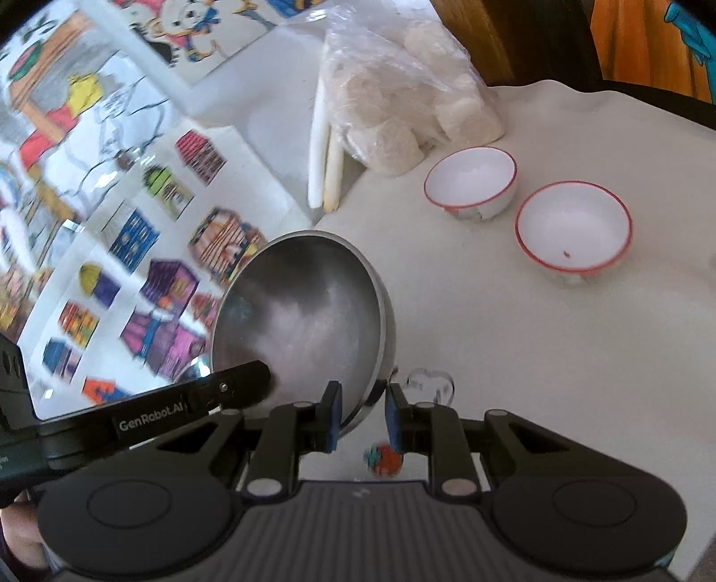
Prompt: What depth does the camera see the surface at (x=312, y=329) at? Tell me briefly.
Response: Roughly 7.7 inches.

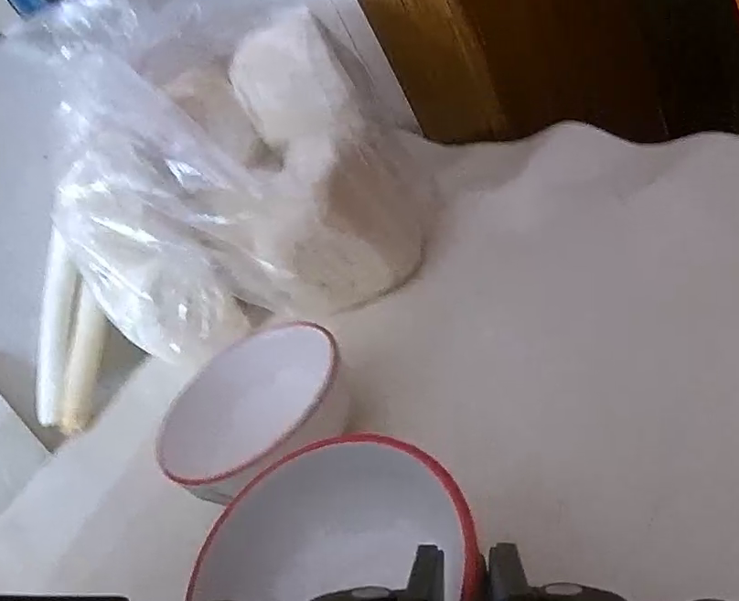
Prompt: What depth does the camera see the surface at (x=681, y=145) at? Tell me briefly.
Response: Roughly 13.2 inches.

